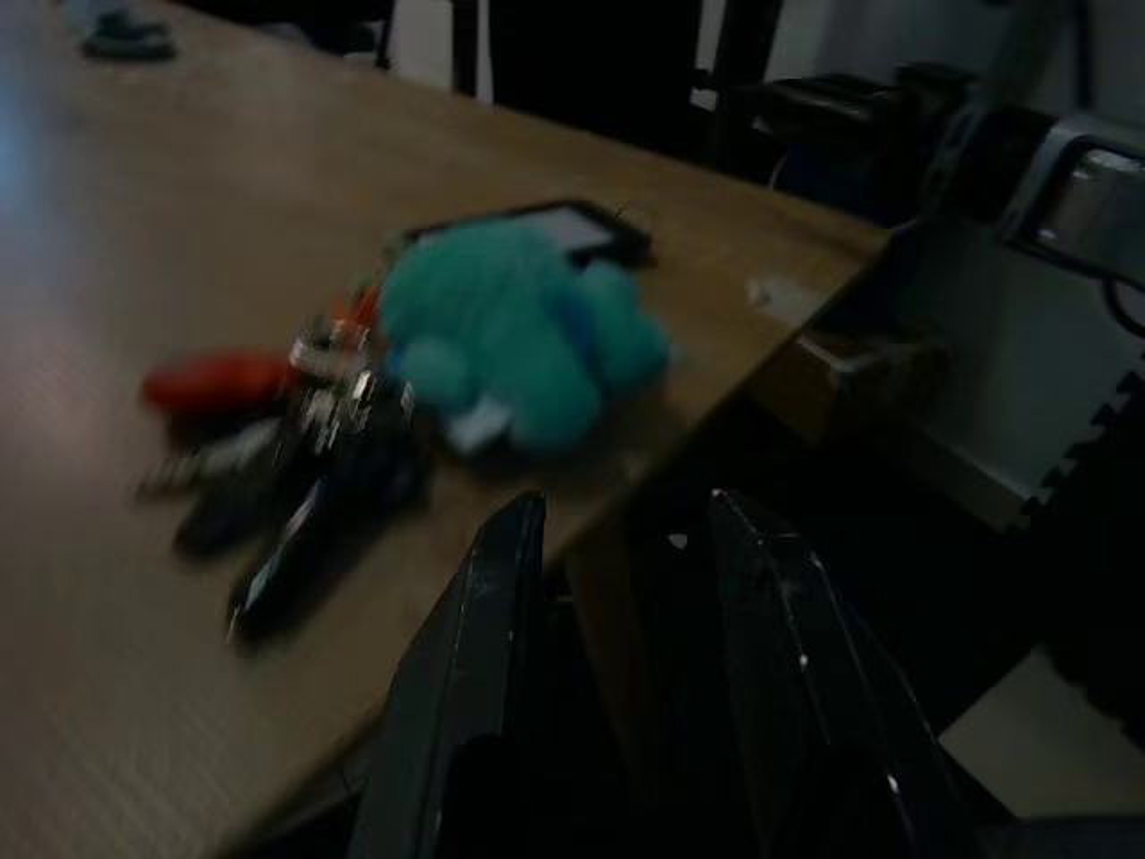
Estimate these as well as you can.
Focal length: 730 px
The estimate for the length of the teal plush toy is 9.1 centimeters.
